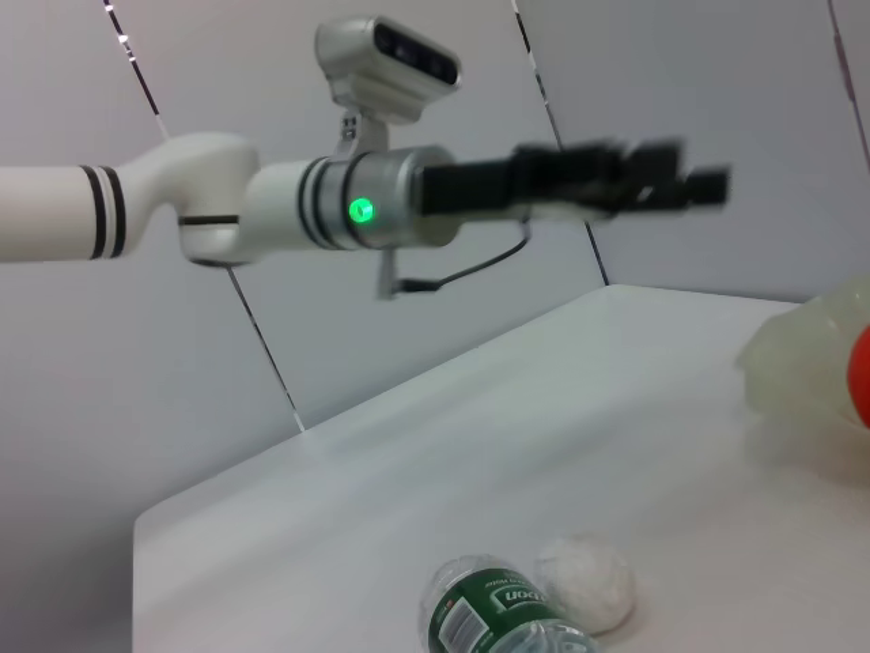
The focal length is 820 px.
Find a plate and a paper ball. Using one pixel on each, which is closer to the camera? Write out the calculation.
Plate: pixel (802, 369), depth: about 52.3 cm
Paper ball: pixel (586, 582), depth: about 41.6 cm
Depths: 41.6 < 52.3
Answer: paper ball
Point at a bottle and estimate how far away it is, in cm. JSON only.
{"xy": [510, 618], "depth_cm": 35.0}
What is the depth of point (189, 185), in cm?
52.4
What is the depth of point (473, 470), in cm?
64.2
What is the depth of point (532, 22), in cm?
91.2
